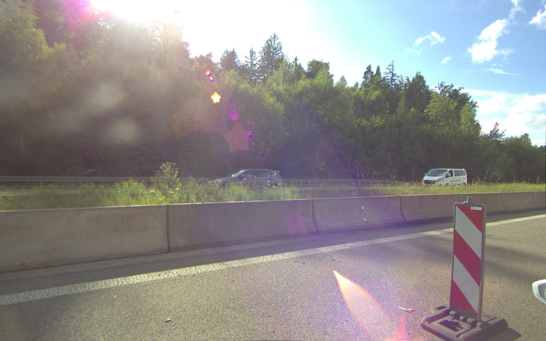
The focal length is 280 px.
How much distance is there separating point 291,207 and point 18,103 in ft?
75.3

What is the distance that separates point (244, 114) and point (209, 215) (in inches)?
957

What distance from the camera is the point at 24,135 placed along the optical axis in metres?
22.1

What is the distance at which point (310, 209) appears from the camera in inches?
282

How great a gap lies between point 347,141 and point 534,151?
61.9m

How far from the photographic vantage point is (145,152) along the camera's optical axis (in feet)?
76.6

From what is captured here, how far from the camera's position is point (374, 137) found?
42356 mm

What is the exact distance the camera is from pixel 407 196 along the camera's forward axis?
917cm

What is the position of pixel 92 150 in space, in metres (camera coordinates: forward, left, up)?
(22.36, 14.55, 1.69)

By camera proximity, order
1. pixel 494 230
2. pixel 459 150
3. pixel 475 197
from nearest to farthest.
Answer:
pixel 494 230, pixel 475 197, pixel 459 150

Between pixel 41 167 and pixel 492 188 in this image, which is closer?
pixel 492 188

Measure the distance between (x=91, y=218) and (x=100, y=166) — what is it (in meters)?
21.1

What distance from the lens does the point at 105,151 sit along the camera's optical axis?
22.4m

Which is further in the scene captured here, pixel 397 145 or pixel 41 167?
pixel 397 145

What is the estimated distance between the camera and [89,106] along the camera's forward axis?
2313 cm

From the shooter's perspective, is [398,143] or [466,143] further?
[466,143]

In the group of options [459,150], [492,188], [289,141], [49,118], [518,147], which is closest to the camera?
[492,188]

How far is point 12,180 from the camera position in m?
20.3

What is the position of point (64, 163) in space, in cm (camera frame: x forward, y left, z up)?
(2195, 1654, 69)

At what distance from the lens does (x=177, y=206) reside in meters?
5.45

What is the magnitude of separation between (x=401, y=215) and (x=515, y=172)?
78.2m

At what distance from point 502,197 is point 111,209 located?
15.4 m

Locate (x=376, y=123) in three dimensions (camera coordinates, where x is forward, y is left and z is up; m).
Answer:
(44.02, -16.02, 7.48)
